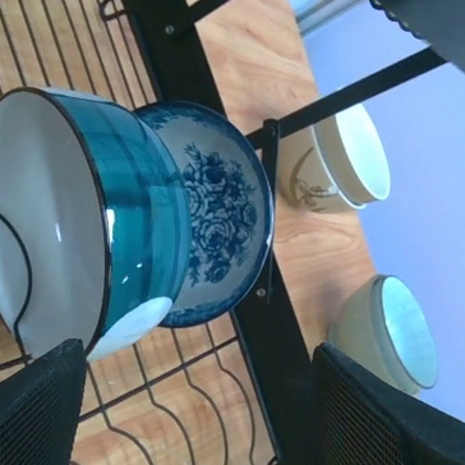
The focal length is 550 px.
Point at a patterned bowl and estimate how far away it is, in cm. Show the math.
Pixel: (228, 189)
Opposite edges: (199, 106), (223, 314)
Apparent span = sqrt((223 - 199)^2 + (314 - 106)^2) = 209 px
Physical span ≈ 11.0 cm
Depth = focal length * physical span / apparent span = 550 * 11.0 / 209 = 28.9 cm
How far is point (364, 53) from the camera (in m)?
0.746
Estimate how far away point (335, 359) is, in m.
0.128
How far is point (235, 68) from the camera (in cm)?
56.3
